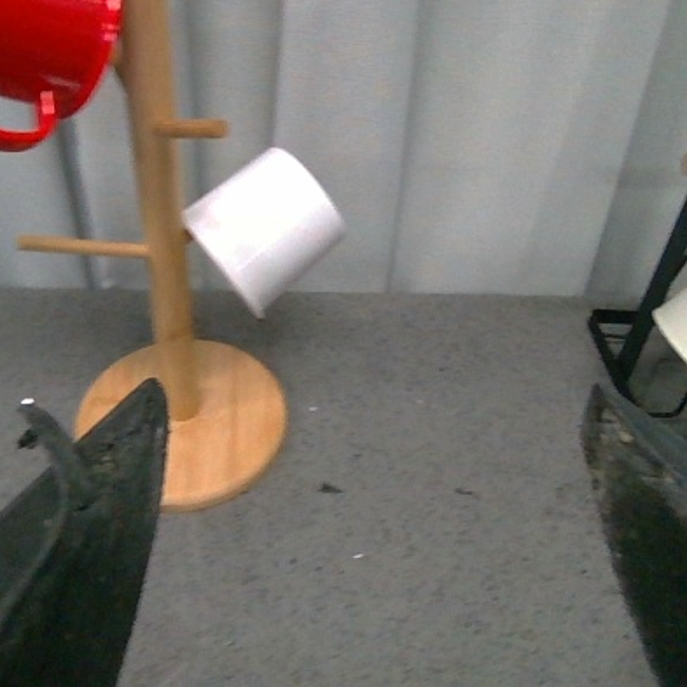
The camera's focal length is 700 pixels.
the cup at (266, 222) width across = 6.7 cm
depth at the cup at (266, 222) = 35.4 cm
